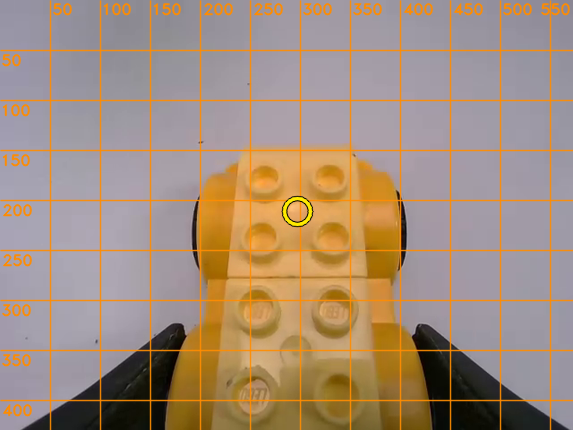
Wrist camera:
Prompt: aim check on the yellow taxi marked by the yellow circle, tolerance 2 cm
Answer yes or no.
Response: no

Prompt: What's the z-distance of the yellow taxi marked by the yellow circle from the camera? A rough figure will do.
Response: about 8 cm

